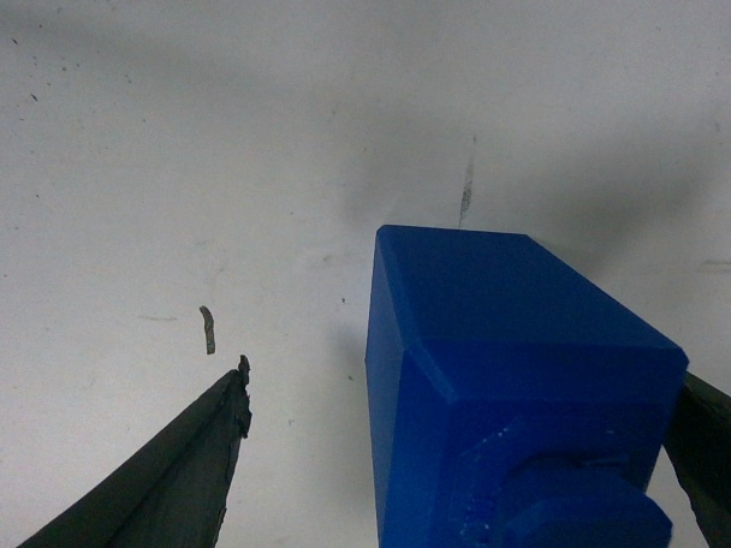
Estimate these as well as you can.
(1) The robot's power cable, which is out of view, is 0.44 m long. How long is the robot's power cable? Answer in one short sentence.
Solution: The power cable is 0.44 m long.
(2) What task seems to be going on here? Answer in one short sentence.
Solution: The gripper seems to be picking up or putting down a blue block on a pale surface.
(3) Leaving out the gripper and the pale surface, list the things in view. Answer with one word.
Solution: Block
(4) What's the distance between the gripper's fingertips and the point at 578,513? (in centimetres) A rough figure will do.
Solution: 4 centimeters
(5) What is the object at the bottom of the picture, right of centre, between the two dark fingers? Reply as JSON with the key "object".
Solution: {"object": "blue block with a rounded part sticking out"}
